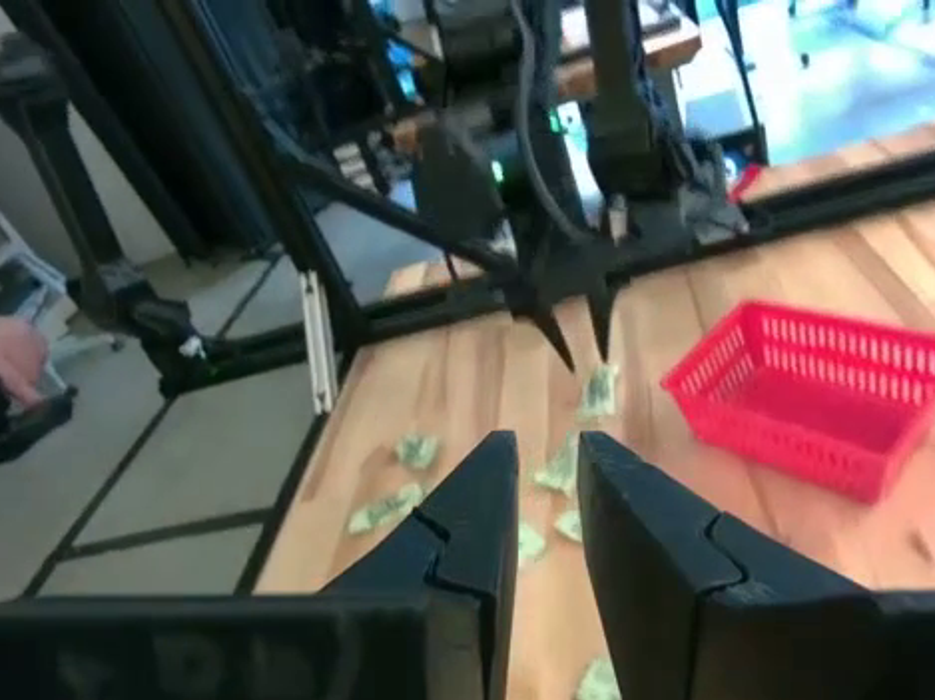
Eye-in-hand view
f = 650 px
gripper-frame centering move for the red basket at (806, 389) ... Right by 213 millimeters / down by 133 millimeters.
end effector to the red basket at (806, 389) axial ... 336 millimeters.
